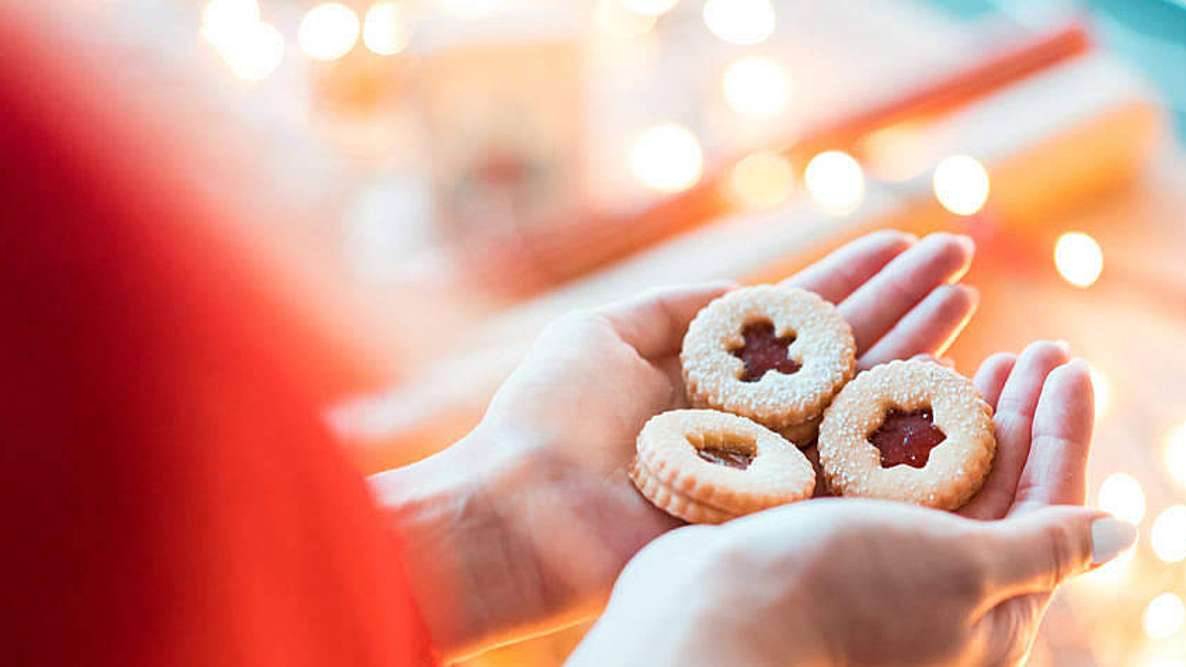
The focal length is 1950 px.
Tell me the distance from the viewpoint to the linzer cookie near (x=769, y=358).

600mm

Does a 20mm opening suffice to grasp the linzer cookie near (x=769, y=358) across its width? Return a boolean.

false

